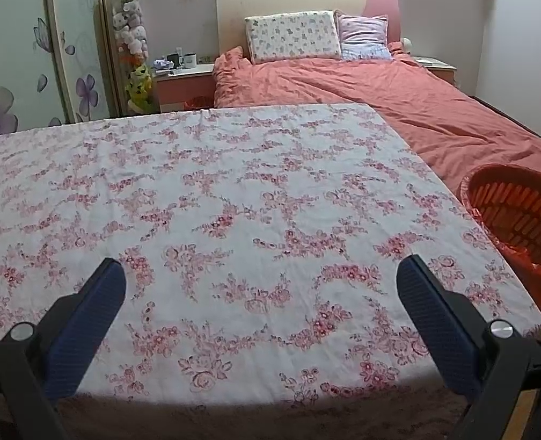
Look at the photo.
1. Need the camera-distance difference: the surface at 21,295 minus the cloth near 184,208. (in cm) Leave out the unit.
-12.5
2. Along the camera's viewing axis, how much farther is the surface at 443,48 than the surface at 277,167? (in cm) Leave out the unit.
201.6
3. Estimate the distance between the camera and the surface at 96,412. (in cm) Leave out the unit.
20.5
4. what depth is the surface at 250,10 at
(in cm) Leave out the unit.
205.2
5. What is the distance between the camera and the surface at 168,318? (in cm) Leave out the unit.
26.6
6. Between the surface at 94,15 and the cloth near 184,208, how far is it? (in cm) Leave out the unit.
229.4
